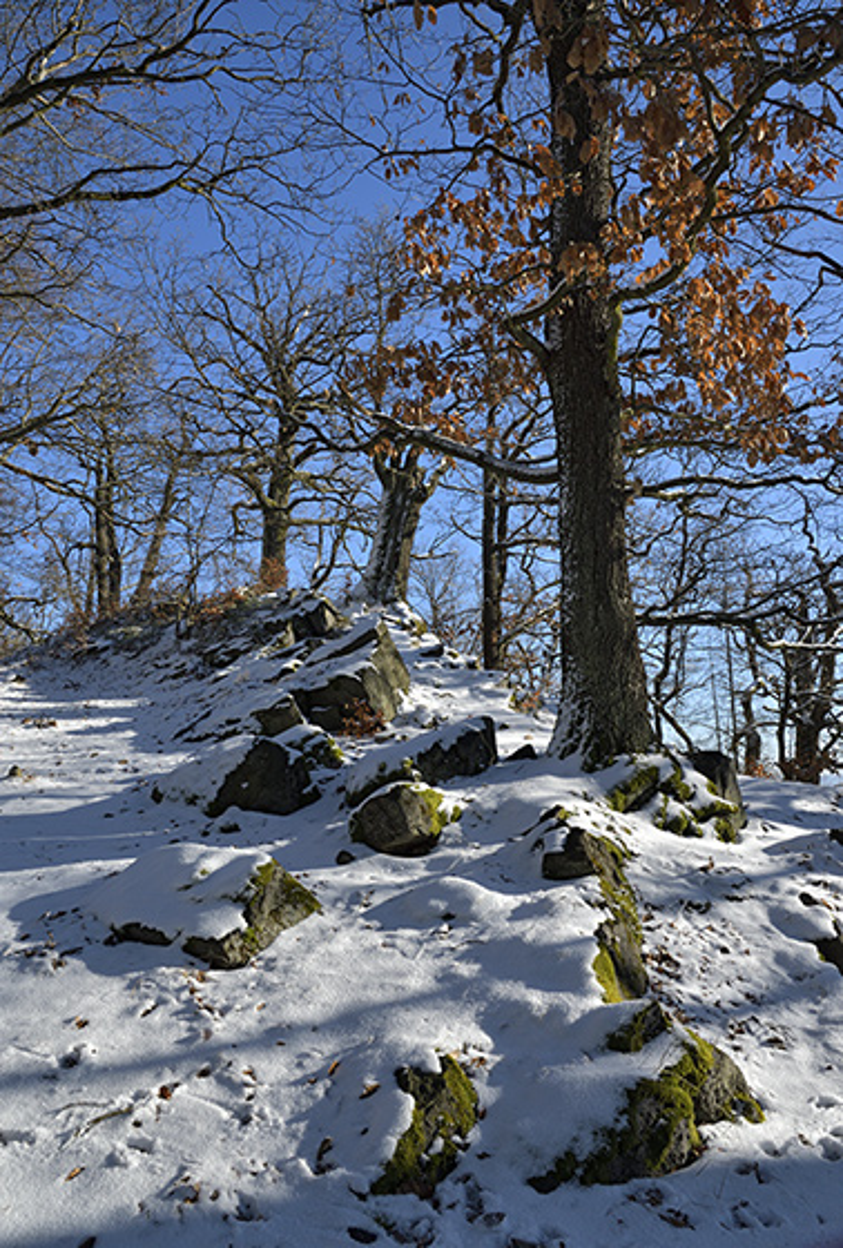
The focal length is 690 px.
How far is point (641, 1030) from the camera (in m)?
3.121
